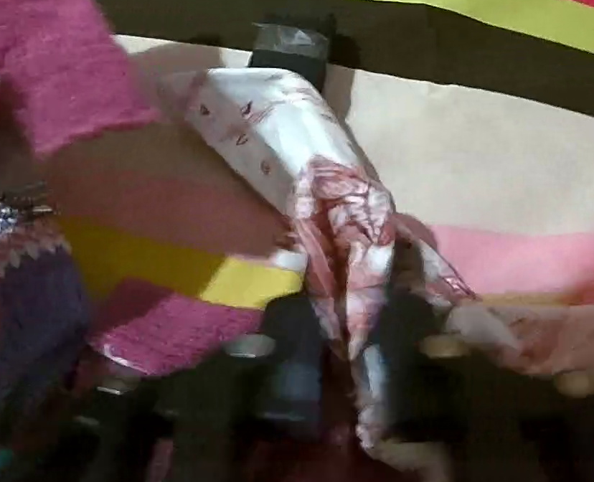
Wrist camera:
Q1. Need depth of pixel [176, 123] from the camera.
A. 7.1 cm B. 15.3 cm
A1. B. 15.3 cm

Q2. Can you tell if pixel [82, 11] is more than 20 cm away from the camera?
A. Yes B. No
A2. B. No

Q3. Tell me how far it is between pixel [455, 241] and pixel [96, 293].
A. 20.0 cm B. 34.1 cm C. 57.9 cm D. 11.8 cm
A3. D. 11.8 cm

Q4. When you look at this photo, can you tell me which of the two, pixel [542, 150] or pixel [303, 361], is positioned farther away from the camera that took it?
A. pixel [303, 361] B. pixel [542, 150]
A4. B. pixel [542, 150]

